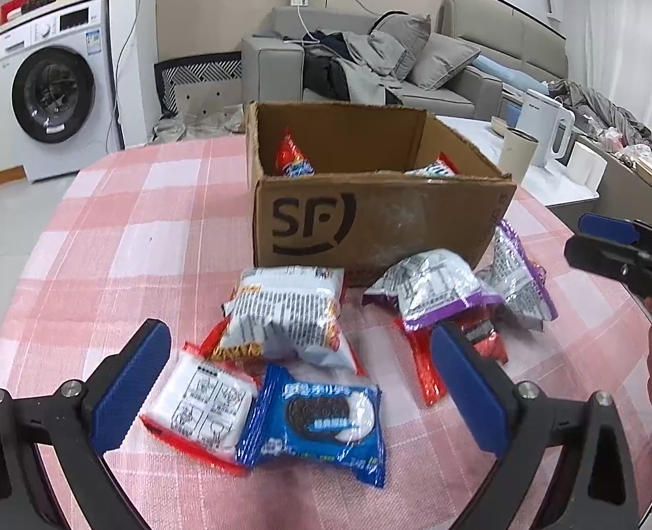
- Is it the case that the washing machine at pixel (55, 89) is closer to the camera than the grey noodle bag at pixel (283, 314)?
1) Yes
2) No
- 2) No
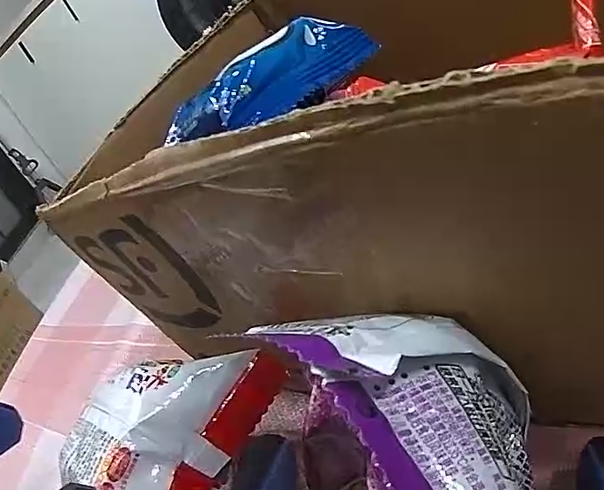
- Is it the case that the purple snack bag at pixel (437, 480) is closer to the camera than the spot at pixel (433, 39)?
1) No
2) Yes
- 2) Yes
